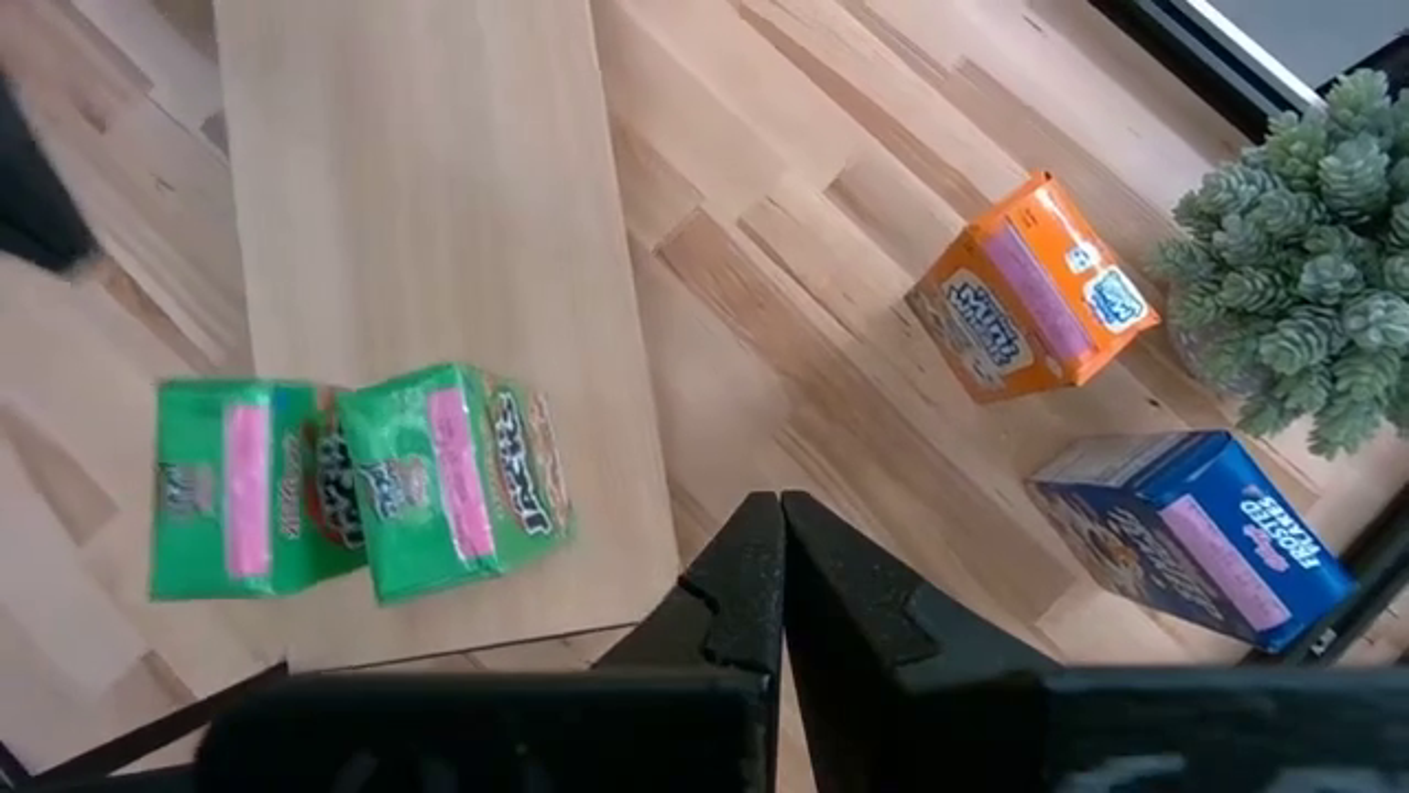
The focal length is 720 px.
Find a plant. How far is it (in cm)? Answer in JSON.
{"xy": [1284, 267], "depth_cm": 28.8}
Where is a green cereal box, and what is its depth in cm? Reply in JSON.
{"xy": [463, 492], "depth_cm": 22.7}
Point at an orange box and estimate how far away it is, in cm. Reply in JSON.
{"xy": [1029, 307], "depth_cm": 27.3}
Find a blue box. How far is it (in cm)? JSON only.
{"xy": [1176, 520], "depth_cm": 26.0}
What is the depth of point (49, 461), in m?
0.407
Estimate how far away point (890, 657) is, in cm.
6.0
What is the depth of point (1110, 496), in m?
0.293
